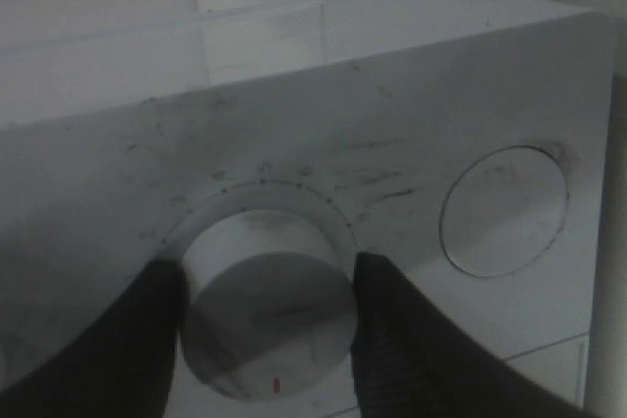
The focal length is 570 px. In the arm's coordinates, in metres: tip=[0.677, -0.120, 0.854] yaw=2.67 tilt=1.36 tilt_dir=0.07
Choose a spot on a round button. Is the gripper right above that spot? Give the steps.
Round button: pixel (504, 212)
Spot straight below the gripper: (262, 298)
Offset right in the image ≈ -0.009 m, ignoring height (the point only appears right of the landing spot because of the viewpoint)
Offset up in the image ≈ -0.005 m, ignoring height (the point only appears above the landing spot because of the viewpoint)
Image right, in the arm's axes = (cos(yaw), sin(yaw)) = (cos(2.67), sin(2.67)) = (-0.891, 0.454)
Image up, in the arm's axes = (-sin(yaw), cos(yaw)) = (-0.454, -0.891)
Move = offset right × image right + offset up × image up = -0.009 × (-0.891, 0.454) + (-0.005) × (-0.454, -0.891) = (0.010, 0.000) m
New position = tip + move = (0.677, -0.120) + (0.010, 0.000) = (0.687, -0.120) m
Length of the move = √(0.010² + 0.000²) = 0.010 m
Lined up (within 0.02 m)? 0.010 < 0.02, so yes
